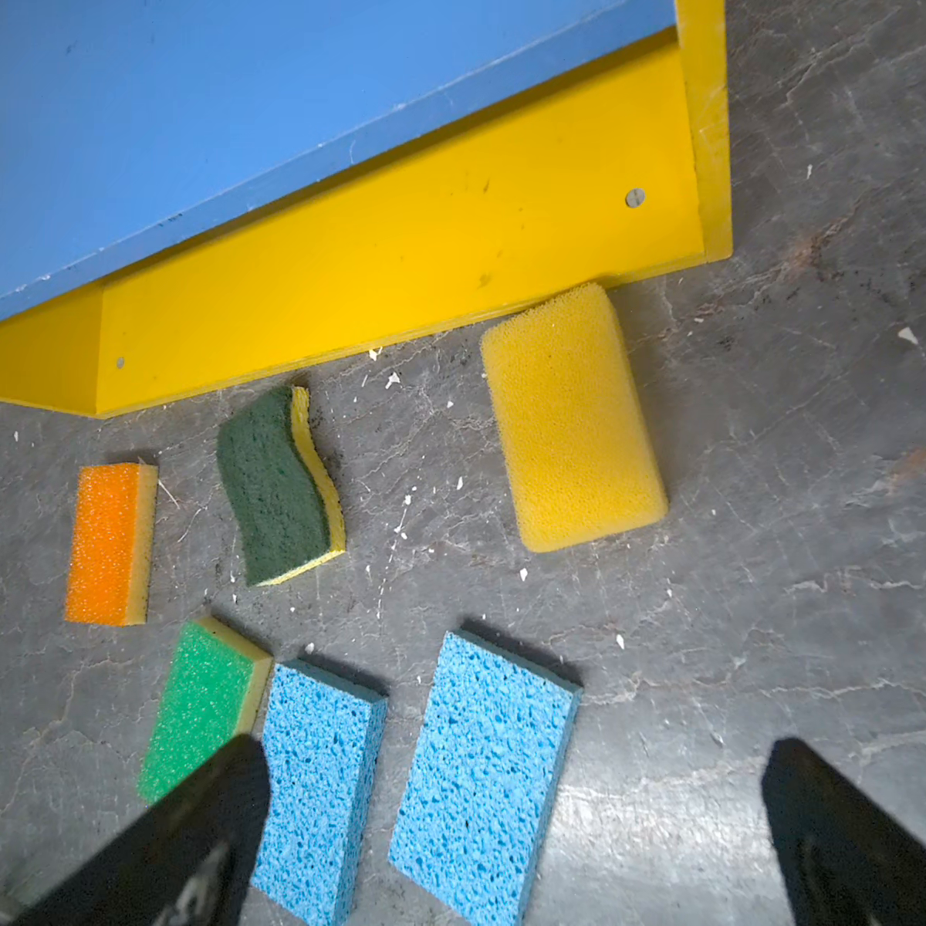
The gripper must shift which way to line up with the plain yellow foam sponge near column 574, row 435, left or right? right
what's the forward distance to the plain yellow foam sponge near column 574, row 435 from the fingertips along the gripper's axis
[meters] approximately 0.166 meters
